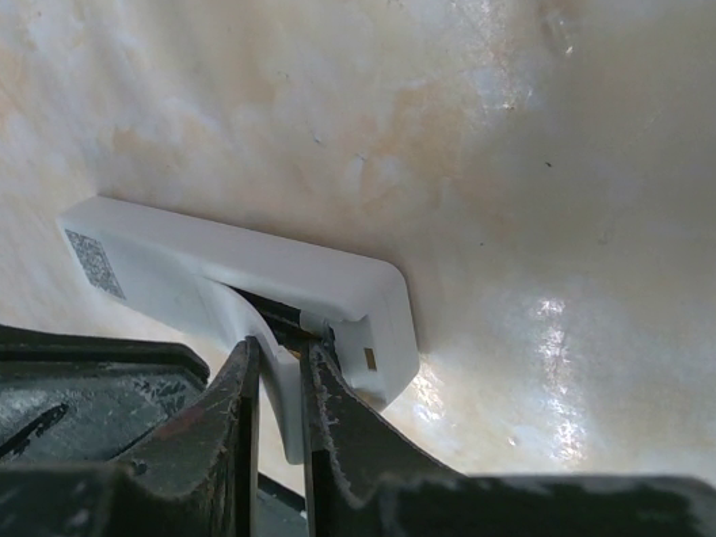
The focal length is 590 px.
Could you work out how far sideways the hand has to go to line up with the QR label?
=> Left by 73 mm
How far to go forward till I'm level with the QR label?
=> 63 mm
